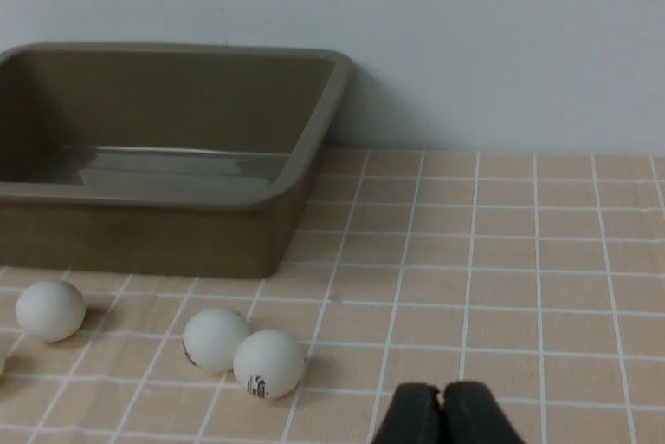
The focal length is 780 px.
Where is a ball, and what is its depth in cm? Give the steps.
Position in the image: (269, 360)
Edges: (244, 340), (292, 388)
Size in the image = sqrt((292 - 244)**2 + (388 - 340)**2) = 68 px
Physical size ~ 3.9 cm
Distance from the camera = focal length * physical size / size in the image = 780 * 3.9 / 68 = 44.7 cm
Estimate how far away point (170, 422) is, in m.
0.456
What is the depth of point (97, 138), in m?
0.695
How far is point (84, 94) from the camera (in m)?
0.672
